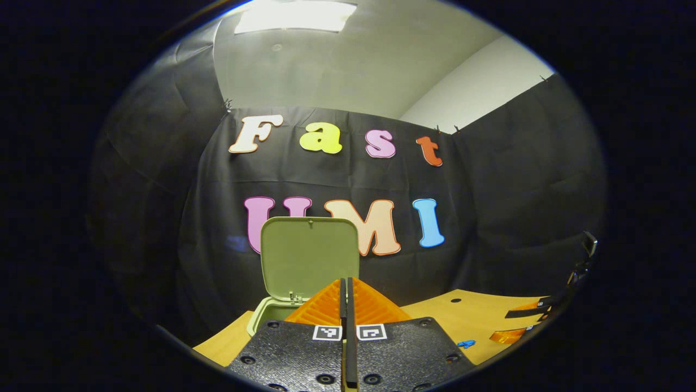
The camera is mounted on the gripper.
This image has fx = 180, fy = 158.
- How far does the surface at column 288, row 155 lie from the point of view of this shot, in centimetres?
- 77.7cm.
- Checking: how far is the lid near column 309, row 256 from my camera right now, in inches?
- 10.8in.
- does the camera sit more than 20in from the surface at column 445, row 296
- Yes.
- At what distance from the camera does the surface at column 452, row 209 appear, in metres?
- 0.874m.
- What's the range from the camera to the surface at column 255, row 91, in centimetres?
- 162.1cm.
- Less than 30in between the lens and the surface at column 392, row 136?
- No.
